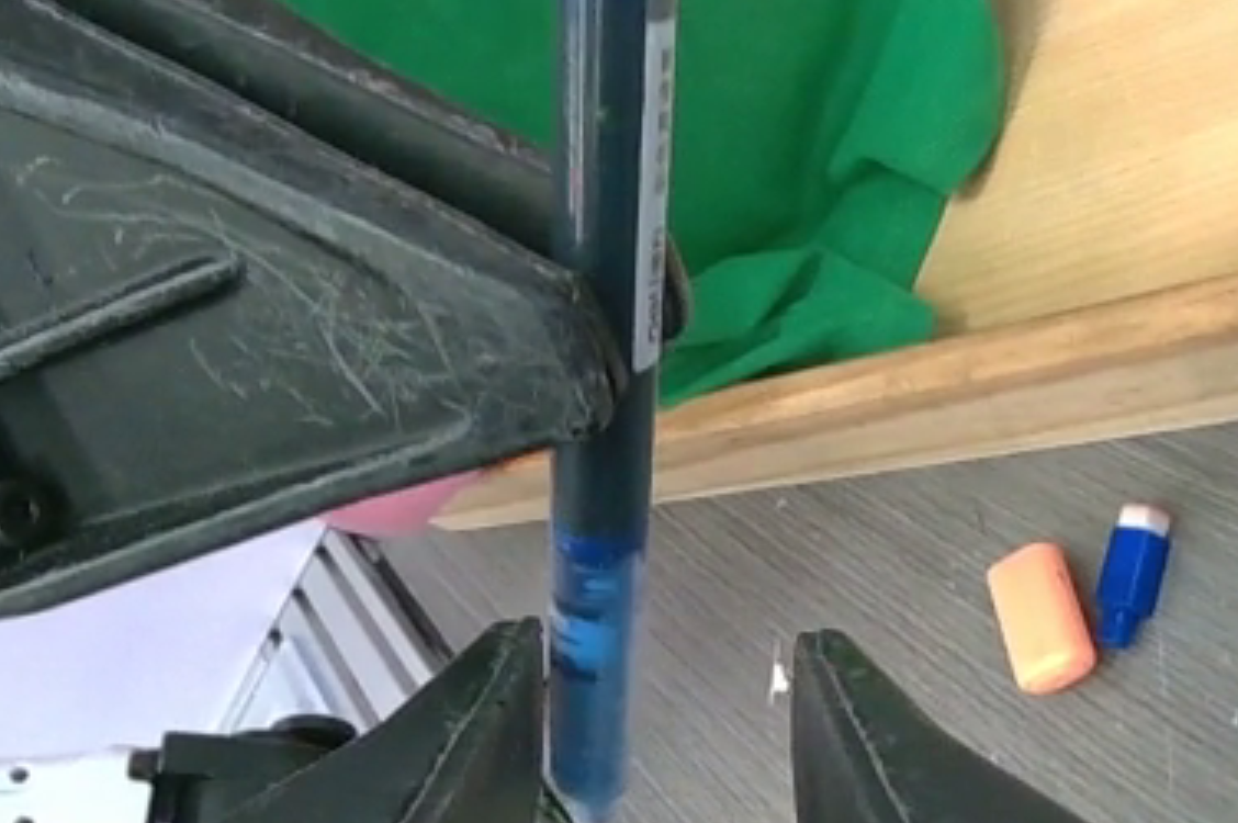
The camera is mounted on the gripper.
> Check whether the width of the orange cap at pixel (1042,617) is under 1.6 in.
Yes.
> How long is the orange cap at pixel (1042,617) from one end to the other? In inches, please.
Approx. 1.7 in.
> please estimate depth for the orange cap at pixel (1042,617)
In inches, please.
Approx. 14.4 in.
> What distance is there between the blue pen cap at pixel (1137,557) and the orange cap at pixel (1042,617)? In inches, please.
Approx. 1.2 in.
